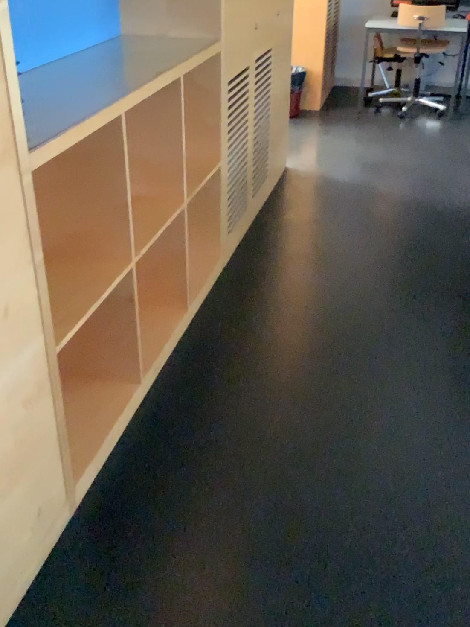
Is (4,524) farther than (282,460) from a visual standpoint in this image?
No

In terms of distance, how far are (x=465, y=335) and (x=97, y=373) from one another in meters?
1.51

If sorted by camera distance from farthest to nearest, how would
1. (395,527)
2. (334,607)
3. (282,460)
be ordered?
1. (282,460)
2. (395,527)
3. (334,607)

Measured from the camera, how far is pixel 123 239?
7.68ft

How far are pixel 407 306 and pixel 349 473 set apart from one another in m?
1.13

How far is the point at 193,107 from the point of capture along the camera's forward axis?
2966 millimetres

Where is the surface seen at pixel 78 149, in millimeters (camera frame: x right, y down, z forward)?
(-473, -494, 2036)

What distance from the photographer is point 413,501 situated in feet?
6.76

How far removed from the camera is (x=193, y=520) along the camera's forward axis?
1.99m

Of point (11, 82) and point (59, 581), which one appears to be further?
point (59, 581)

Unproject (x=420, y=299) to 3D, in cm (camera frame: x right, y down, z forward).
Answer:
(84, -6, 312)

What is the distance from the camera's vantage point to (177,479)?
2135 mm

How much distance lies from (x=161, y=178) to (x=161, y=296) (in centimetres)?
48

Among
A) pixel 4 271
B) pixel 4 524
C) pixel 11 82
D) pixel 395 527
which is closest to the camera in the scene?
pixel 11 82

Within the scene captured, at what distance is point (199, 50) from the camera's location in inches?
112

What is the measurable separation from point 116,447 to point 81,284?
1.81 feet

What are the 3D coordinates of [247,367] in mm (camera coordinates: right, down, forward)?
(49, 207, 2657)

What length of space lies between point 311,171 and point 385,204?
699mm

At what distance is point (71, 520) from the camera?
1.97 metres

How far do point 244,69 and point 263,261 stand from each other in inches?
37.9

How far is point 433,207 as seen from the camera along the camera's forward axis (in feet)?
13.4

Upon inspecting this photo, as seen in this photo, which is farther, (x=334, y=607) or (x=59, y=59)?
(x=59, y=59)

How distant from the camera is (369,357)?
2725mm
